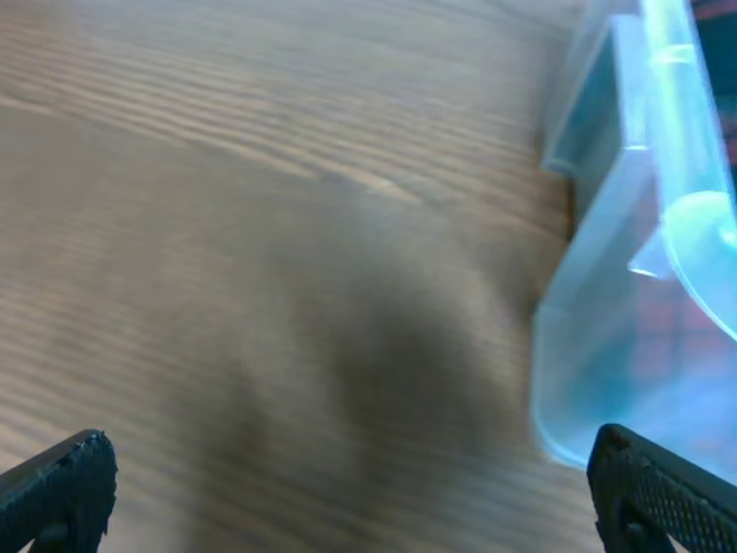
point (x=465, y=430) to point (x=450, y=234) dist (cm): 10.4
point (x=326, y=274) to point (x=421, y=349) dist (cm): 5.9
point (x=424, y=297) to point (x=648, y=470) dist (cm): 16.5
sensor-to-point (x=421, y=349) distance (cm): 22.8
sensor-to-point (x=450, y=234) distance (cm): 26.8
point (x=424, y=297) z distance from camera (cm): 24.4
